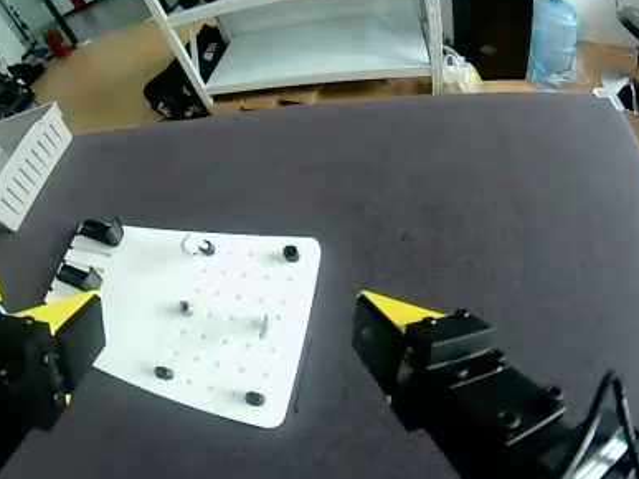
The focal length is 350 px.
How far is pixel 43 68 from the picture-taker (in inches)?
117.86

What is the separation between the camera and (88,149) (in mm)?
466

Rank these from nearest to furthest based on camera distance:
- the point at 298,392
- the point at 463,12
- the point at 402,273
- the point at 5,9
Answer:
the point at 298,392
the point at 402,273
the point at 463,12
the point at 5,9

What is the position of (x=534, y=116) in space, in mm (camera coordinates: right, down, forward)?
(251, -120, 323)

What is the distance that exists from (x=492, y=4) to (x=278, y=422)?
1.55m

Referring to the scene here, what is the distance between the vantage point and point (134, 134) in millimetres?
455

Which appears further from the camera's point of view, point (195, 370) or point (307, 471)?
point (195, 370)

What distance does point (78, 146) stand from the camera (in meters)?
0.48

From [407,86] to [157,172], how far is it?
138.3 centimetres

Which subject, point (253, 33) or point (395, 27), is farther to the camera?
point (253, 33)

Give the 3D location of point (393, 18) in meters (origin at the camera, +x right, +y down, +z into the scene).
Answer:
(0.443, -1.090, 1.515)

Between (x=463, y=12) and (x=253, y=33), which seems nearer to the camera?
(x=463, y=12)

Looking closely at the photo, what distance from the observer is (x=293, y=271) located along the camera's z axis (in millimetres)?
288

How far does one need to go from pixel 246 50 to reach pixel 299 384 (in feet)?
5.97

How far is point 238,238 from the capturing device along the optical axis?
315 mm

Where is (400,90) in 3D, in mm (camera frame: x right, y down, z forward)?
(396, -657, 1471)

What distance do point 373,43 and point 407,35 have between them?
0.581ft

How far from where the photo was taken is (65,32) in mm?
2865

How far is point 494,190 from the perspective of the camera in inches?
11.55

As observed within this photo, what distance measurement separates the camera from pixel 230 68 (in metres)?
1.58

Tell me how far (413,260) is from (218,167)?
9.31 inches

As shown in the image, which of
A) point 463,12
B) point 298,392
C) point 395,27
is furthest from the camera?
point 395,27

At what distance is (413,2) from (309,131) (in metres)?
1.56
